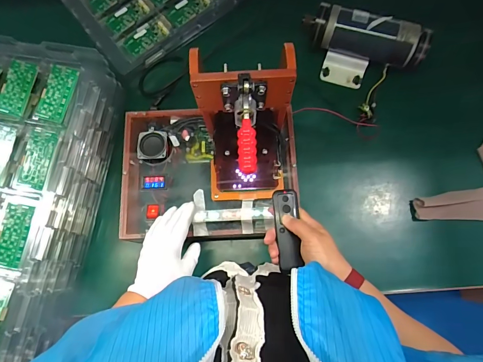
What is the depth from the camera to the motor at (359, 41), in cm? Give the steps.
Edges: (302, 21), (429, 49)
Actual span parallel to the image plane ≈ 26.0 cm
Span in pixels = √((429 - 302)² + (49 - 21)²) = 130 px
Focal length ≈ 330 px
Depth = focal length · actual span / span in pixels = 330 · 26.0 / 130 = 66.0 cm
